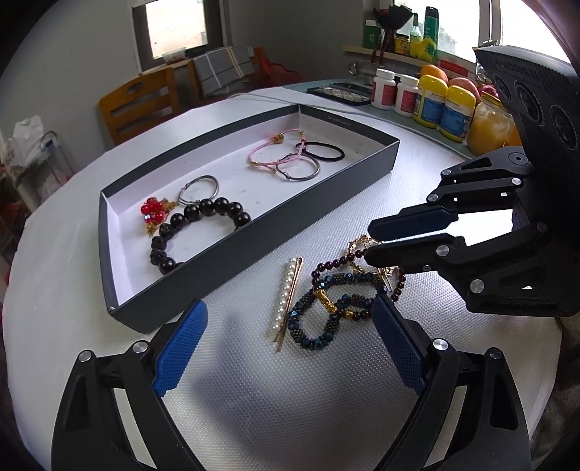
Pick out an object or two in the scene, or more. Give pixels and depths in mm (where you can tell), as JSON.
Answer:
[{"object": "wooden chair", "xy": [141, 105], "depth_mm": 764}, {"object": "pearl hair clip", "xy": [286, 301], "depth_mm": 139}, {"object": "dark grey tray", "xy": [254, 254], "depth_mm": 153}, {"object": "black hair tie", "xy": [323, 150]}, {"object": "blue beaded bracelet", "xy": [326, 308]}, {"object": "dark patterned case", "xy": [337, 92], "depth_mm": 448}]

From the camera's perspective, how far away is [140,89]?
2.341 ft

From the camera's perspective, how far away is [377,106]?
398 millimetres

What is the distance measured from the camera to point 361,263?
0.513 feet

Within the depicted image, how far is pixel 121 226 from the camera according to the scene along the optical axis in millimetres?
193

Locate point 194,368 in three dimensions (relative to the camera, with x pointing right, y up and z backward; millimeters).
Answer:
(-59, -80, -112)

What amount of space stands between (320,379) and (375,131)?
0.246 m

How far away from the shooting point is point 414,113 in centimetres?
35.7

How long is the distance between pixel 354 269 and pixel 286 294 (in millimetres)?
52

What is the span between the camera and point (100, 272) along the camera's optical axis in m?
0.157

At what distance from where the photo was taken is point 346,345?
0.395 feet

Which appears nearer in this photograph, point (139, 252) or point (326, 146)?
point (139, 252)

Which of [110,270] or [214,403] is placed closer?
[214,403]

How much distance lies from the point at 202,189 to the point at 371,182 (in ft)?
0.578

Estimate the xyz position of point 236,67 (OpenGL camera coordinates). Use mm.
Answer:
(-267, 857, -849)

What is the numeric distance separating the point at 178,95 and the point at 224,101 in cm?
66.3

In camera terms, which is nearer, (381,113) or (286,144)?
(286,144)

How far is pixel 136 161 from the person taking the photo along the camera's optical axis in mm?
300
